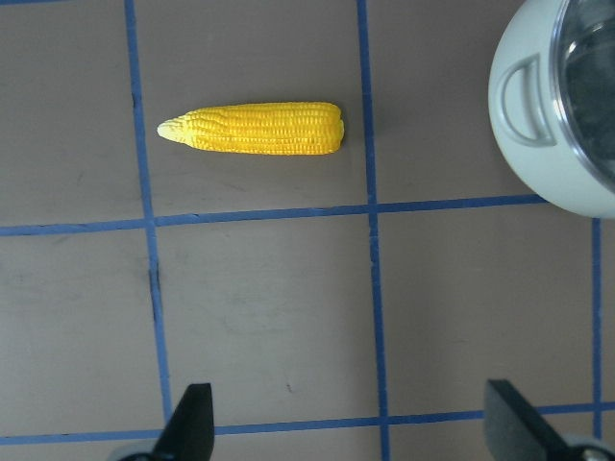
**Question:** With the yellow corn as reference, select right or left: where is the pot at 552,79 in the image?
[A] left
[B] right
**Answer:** B

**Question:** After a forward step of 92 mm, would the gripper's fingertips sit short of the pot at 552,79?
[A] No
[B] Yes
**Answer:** B

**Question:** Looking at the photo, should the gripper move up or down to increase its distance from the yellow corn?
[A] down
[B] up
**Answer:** A

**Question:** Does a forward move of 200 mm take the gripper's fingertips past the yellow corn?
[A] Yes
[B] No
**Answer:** B

